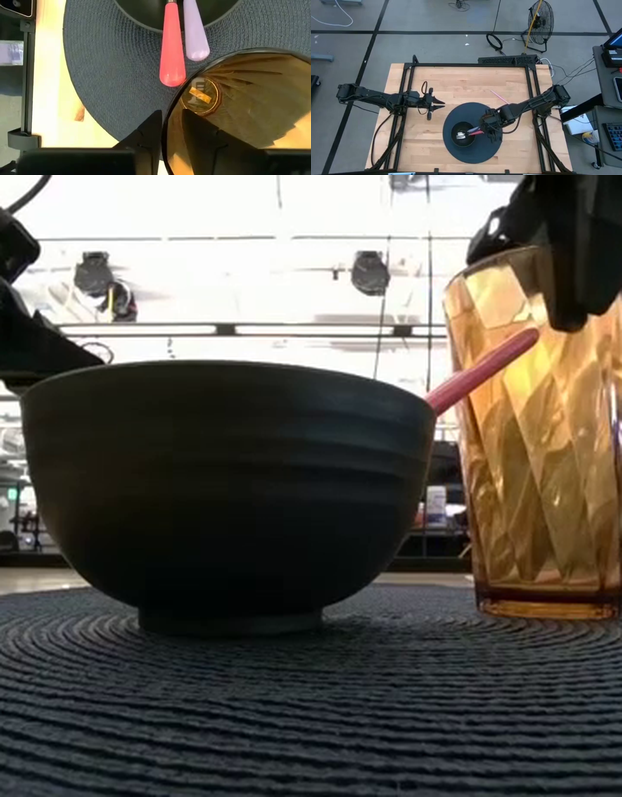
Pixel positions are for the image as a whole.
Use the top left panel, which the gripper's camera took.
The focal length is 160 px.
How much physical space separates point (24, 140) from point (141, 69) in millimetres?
225

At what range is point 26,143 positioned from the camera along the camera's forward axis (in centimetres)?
25.5

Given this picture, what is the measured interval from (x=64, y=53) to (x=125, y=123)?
0.140 meters

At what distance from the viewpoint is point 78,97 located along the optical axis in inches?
9.38

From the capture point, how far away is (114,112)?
234 mm

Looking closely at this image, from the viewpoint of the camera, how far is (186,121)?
0.091 meters

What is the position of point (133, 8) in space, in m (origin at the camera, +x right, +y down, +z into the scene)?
(-0.023, -0.084, 0.163)

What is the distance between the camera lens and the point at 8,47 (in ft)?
0.787

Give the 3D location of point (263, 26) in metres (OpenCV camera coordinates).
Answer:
(0.140, -0.082, 0.203)

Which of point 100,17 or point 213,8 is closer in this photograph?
point 213,8

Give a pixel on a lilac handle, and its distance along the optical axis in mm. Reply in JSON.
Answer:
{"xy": [195, 33], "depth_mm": 115}

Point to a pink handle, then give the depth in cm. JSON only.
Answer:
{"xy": [171, 43], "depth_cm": 11.9}

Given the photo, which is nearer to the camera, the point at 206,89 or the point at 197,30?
the point at 197,30

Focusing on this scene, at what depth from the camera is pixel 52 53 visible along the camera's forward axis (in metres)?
0.238

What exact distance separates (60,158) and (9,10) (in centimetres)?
27.3

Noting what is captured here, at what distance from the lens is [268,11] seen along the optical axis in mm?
200

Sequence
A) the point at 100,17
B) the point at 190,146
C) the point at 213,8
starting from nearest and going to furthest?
the point at 190,146
the point at 213,8
the point at 100,17

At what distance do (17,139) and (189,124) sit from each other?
0.993 ft

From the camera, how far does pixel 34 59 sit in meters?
0.242
